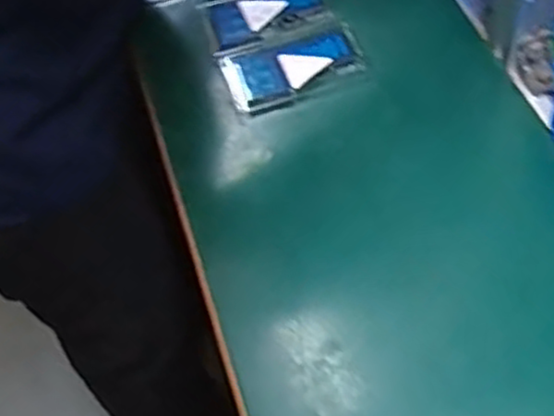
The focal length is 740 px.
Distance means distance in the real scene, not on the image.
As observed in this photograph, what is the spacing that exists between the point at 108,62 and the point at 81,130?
6.7 cm

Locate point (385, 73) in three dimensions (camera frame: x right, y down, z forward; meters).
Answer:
(0.096, -0.119, 0.656)

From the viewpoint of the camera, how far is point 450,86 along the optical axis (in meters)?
0.657

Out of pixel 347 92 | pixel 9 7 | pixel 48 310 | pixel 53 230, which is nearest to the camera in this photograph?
pixel 9 7

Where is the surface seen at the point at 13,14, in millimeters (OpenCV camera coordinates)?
(-206, -151, 583)

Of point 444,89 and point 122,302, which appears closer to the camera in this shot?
point 444,89

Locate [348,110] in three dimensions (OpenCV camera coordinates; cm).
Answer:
(6.3, -8.6, 65.5)

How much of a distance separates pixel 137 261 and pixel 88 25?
276mm

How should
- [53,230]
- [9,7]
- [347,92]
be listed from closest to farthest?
1. [9,7]
2. [347,92]
3. [53,230]

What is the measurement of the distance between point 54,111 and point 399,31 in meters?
0.312

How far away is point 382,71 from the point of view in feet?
2.152

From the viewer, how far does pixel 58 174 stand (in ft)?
2.238

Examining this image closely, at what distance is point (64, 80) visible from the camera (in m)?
0.639

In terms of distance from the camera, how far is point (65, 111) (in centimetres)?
65.0

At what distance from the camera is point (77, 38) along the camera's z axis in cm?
64.2

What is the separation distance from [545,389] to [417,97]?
284mm

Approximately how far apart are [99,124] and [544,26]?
1.313 ft

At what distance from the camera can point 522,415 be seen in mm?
475

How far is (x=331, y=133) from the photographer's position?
0.658 meters

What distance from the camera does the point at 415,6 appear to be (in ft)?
2.268

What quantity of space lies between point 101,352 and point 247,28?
45.6 cm

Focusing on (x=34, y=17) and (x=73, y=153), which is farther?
(x=73, y=153)
